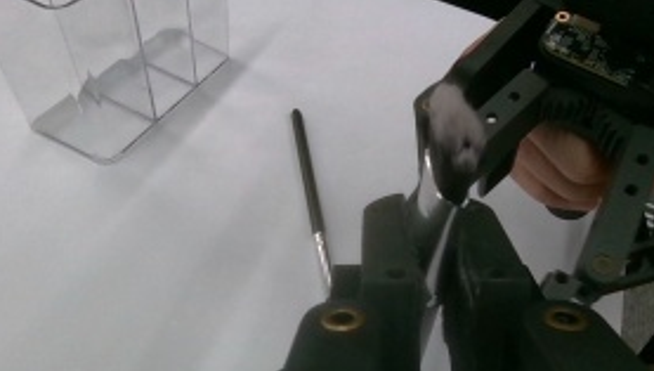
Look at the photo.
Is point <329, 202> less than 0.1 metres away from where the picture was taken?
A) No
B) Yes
A
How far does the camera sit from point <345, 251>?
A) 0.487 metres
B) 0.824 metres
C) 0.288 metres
C
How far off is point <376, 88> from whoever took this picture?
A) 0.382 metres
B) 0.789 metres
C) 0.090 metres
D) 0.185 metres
A
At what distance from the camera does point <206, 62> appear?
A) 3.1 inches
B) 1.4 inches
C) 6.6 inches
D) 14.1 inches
D
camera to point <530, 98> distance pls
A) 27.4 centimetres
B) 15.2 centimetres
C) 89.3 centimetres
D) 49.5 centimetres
B
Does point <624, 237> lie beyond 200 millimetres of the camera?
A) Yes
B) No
B
